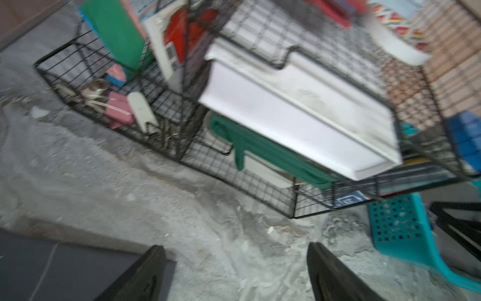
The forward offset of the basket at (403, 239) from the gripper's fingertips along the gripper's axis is 4.6 inches.
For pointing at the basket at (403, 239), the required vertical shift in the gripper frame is down.
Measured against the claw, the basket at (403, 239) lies right.
